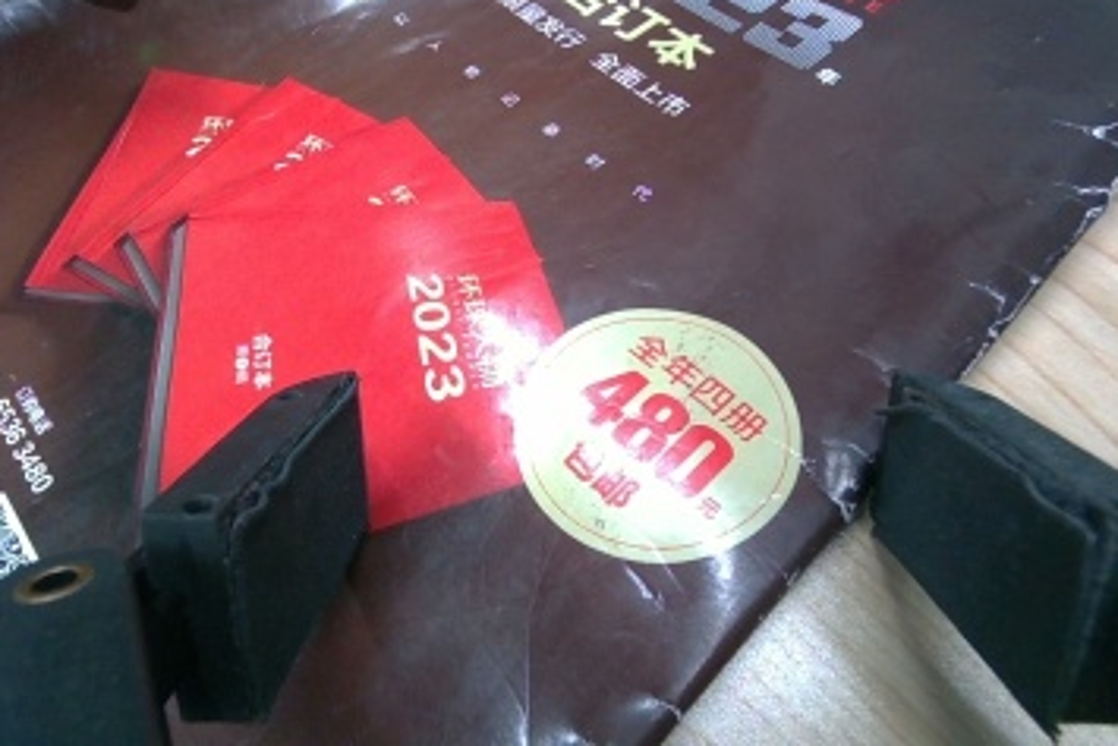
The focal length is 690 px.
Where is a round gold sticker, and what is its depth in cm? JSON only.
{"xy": [659, 420], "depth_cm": 9.2}
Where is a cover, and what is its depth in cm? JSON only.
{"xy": [807, 171], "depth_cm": 11.5}
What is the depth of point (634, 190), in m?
0.115
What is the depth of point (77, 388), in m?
0.098
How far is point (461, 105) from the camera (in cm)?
13.4
